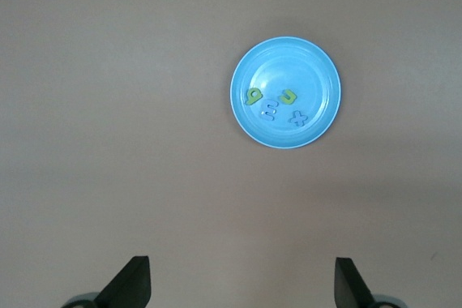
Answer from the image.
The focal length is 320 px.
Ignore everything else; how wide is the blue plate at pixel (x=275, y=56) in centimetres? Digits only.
20.1
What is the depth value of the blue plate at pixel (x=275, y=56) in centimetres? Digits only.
57.1
